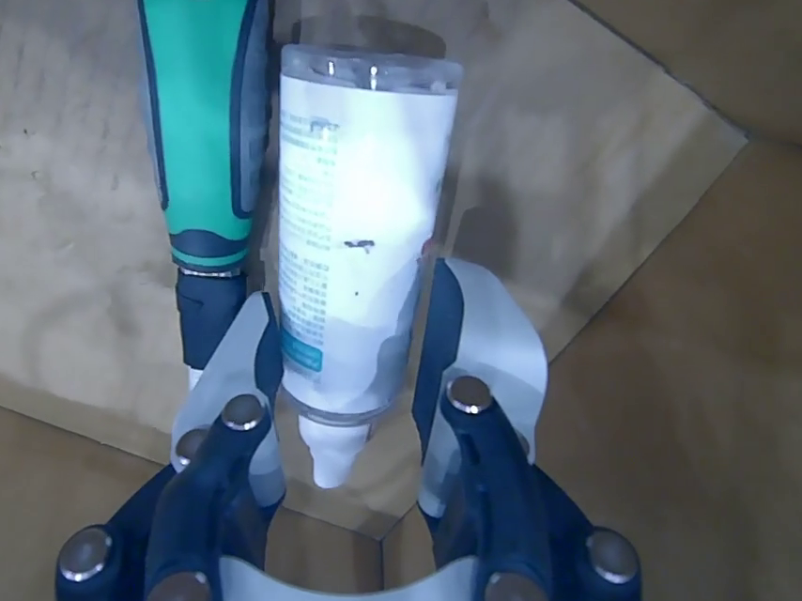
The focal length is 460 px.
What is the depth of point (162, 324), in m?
0.164
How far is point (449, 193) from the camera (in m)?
0.139
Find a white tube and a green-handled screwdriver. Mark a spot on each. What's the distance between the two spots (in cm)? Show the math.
White tube: at (364, 126), depth: about 8.8 cm
Green-handled screwdriver: at (206, 19), depth: about 9.8 cm
Offset across the image: about 4.5 cm
Depth offset = 9.8 - 8.8 = 1.0 cm
Total distance = sqrt(offset across the image^2 + depth offset^2) = sqrt(4.5^2 + 1.0^2) = 4.6 cm
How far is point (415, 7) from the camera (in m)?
0.114
